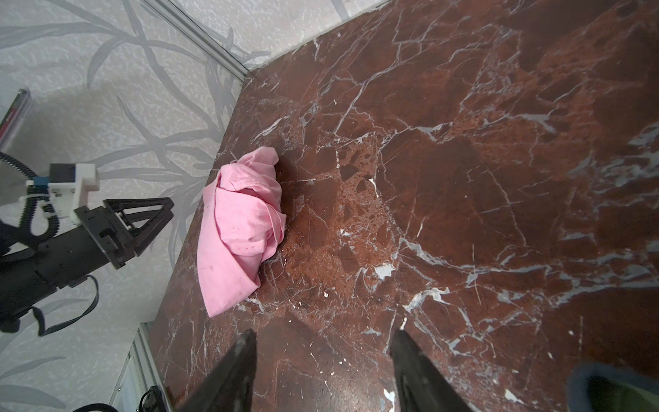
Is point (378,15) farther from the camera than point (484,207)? yes
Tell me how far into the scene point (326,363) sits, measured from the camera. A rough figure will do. 25 cm
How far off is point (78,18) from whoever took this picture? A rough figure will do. 48 cm
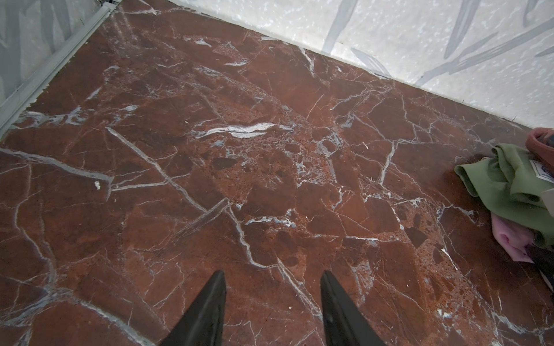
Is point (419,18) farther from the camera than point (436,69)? no
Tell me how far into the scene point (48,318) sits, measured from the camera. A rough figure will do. 15 cm
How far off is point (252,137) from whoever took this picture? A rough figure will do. 25 cm
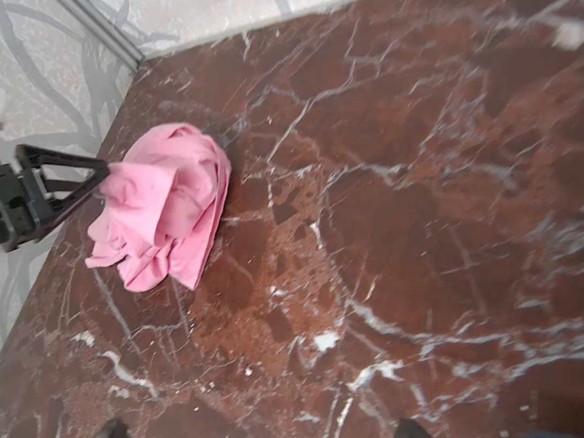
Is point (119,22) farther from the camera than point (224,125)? yes
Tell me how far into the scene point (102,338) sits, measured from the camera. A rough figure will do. 44 cm
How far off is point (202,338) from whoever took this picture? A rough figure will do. 36 cm
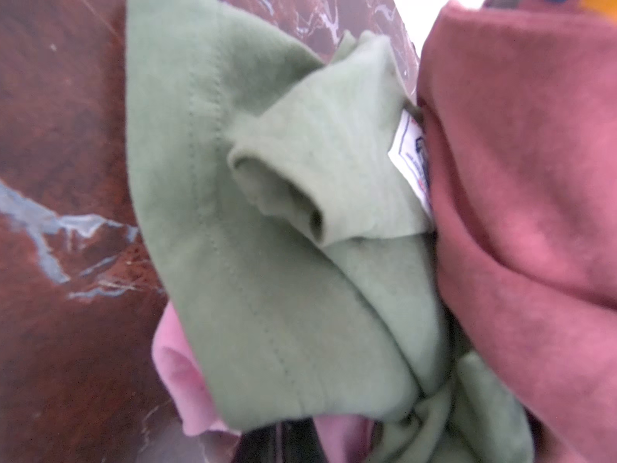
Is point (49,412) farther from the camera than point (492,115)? no
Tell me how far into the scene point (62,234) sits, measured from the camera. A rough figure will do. 6 cm
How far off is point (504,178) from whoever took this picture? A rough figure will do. 8 cm
